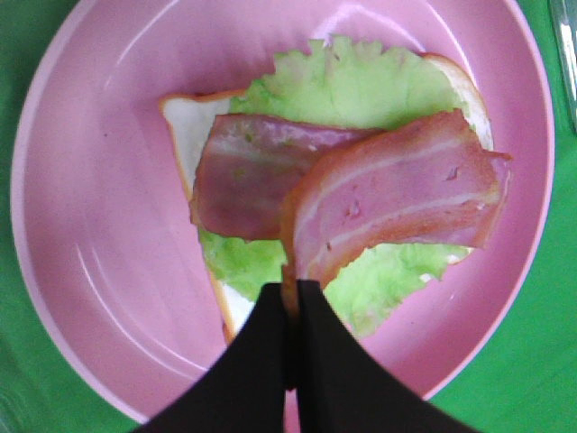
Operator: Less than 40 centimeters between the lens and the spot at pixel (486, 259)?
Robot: Yes.
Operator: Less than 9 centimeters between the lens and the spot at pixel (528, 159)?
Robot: No.
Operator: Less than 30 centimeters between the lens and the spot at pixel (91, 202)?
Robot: Yes.
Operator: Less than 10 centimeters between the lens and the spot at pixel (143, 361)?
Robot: No.
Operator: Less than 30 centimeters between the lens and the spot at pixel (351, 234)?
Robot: Yes.
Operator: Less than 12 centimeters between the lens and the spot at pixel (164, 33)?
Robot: No.
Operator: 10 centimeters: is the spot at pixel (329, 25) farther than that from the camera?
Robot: Yes.
